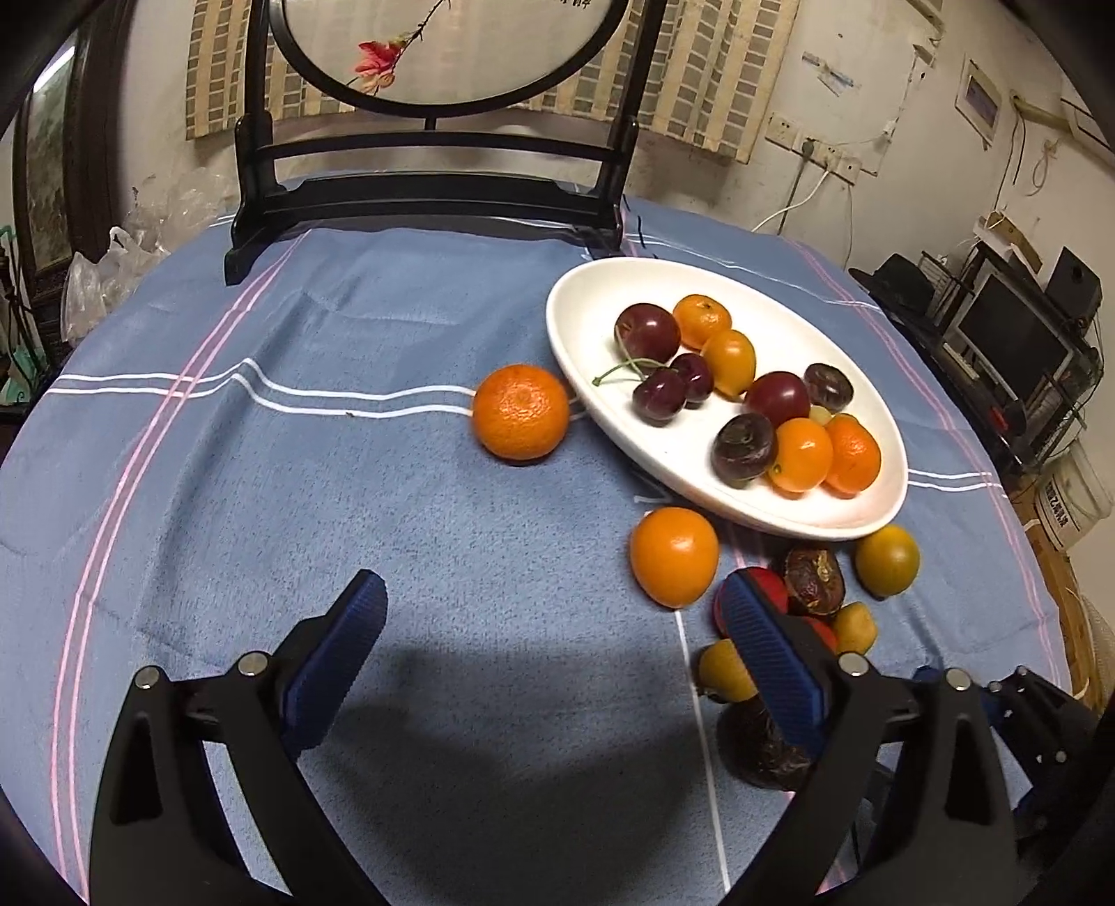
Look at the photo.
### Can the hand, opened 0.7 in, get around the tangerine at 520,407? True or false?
False.

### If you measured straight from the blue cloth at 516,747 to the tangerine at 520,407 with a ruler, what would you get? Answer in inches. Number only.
5.3

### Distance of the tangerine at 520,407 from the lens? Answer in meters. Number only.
0.182

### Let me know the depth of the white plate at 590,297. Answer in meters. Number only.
0.272

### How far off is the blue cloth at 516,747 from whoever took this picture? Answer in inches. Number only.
4.7

